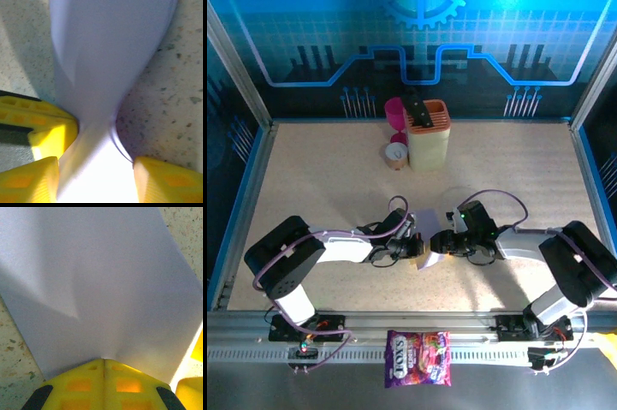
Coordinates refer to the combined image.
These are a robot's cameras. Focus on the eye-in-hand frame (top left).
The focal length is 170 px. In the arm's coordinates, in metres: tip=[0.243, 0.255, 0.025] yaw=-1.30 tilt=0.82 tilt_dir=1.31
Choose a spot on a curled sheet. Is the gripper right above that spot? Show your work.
Curled sheet: pixel (101, 55)
Spot straight below the gripper: (114, 155)
Offset right in the picture ≈ -0.007 m
Offset up in the picture ≈ 0.063 m
Picture right, in the arm's axes = (cos(yaw), sin(yaw)) = (cos(-1.30), sin(-1.30)) = (0.267, -0.964)
Picture up, in the arm's axes = (-sin(yaw), cos(yaw)) = (0.964, 0.267)
Move = offset right × picture right + offset up × picture up = -0.007 × (0.267, -0.964) + 0.063 × (0.964, 0.267) = (0.059, 0.024) m
New position = tip + move = (0.243, 0.255) + (0.059, 0.024) = (0.302, 0.279) m
Length of the move = √(0.059² + 0.024²) = 0.064 m
Lined up (within 0.02 m)? 0.064 ≥ 0.02, so no
